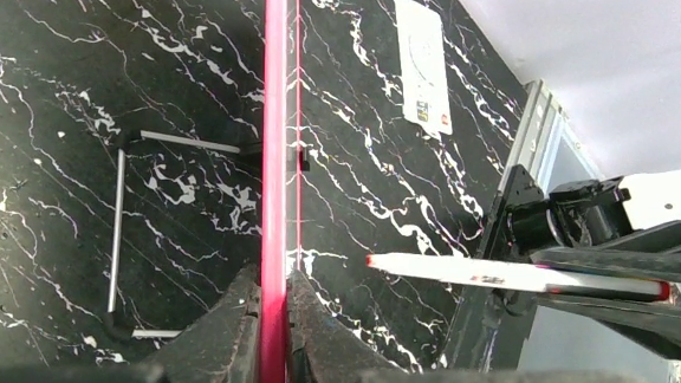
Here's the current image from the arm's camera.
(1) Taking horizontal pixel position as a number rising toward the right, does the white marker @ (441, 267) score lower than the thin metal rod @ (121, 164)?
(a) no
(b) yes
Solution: a
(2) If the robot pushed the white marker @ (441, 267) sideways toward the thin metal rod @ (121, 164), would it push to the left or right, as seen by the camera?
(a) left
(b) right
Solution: a
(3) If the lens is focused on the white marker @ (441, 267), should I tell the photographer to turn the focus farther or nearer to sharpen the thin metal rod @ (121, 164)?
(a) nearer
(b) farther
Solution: b
